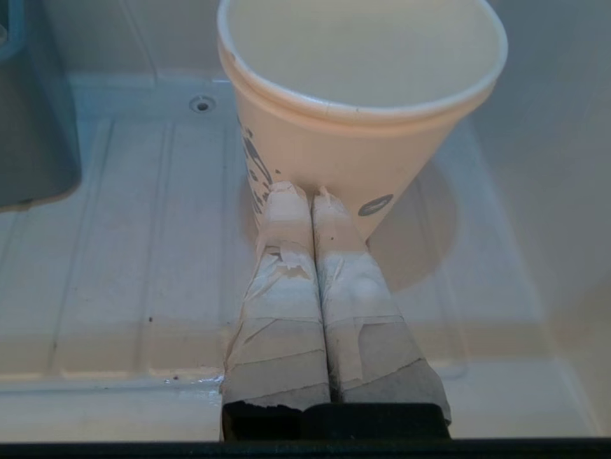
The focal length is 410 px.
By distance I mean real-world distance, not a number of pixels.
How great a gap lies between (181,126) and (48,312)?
0.510 ft

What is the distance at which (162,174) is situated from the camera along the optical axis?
279 mm

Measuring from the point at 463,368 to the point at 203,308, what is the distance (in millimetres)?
154

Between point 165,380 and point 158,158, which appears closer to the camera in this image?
point 165,380

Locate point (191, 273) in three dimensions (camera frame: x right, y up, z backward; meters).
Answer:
(-0.070, -0.027, -0.250)

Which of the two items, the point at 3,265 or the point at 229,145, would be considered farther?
the point at 229,145

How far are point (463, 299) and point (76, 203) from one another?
0.837 ft

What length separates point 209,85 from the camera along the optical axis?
1.058 feet

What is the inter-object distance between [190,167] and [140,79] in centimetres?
9.2

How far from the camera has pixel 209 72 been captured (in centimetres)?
32.7

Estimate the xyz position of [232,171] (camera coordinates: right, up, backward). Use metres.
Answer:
(-0.052, 0.041, -0.288)

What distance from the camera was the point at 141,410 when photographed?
208 millimetres

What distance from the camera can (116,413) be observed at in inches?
7.99

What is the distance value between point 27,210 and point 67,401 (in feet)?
0.419

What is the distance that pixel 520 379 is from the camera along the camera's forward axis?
0.804 ft

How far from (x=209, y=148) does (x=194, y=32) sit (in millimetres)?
89

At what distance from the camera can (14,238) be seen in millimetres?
243

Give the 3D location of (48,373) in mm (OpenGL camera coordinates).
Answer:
(-138, -78, -211)

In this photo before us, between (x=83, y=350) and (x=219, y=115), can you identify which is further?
(x=219, y=115)

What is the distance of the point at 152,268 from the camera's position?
0.813ft

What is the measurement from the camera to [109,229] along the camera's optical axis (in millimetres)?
255
